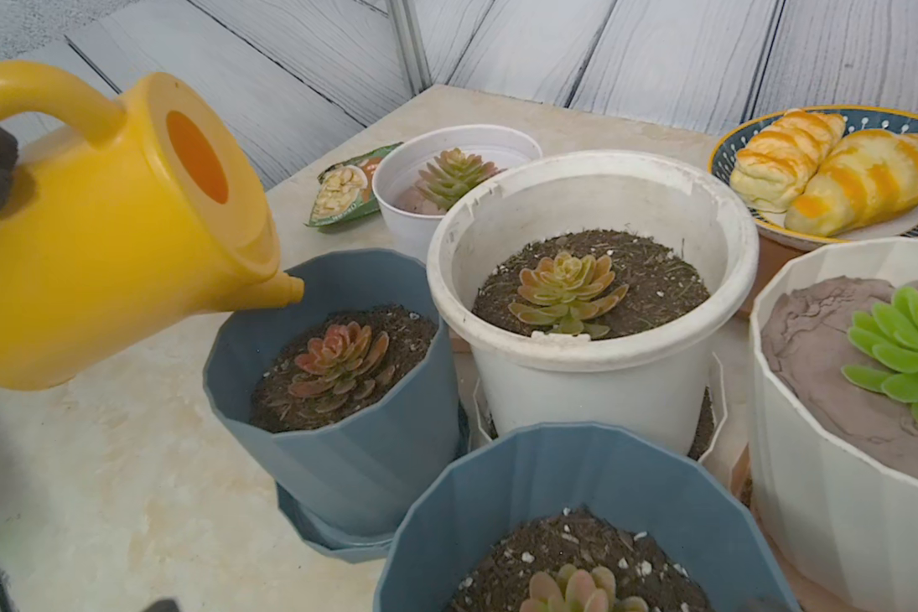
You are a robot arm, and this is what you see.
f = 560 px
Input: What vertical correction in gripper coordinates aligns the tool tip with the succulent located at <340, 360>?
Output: Down: 87 mm.
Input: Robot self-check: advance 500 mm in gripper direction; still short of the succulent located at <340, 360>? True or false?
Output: False.
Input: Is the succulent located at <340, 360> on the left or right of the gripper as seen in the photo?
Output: Left.
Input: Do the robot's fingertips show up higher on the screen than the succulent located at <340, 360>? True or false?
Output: False.
